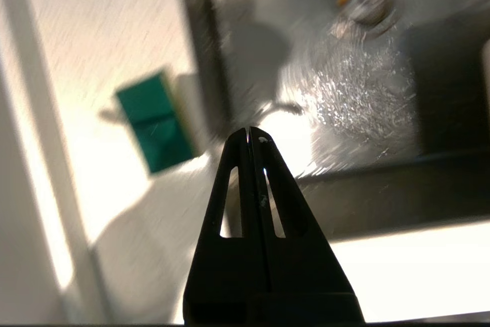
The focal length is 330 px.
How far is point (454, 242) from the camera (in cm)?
35.3
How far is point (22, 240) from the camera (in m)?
0.309
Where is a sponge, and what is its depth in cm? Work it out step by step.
Position in the image: (144, 99)
Edge pixels: (138, 82), (175, 164)
Size in pixels = √((175 − 138)² + (164 − 82)²) = 90 px
Actual size ≈ 9.2 cm
Distance from the camera = focal length × actual size / size in pixels = 330 × 9.2 / 90 = 33.7 cm
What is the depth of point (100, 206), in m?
0.379
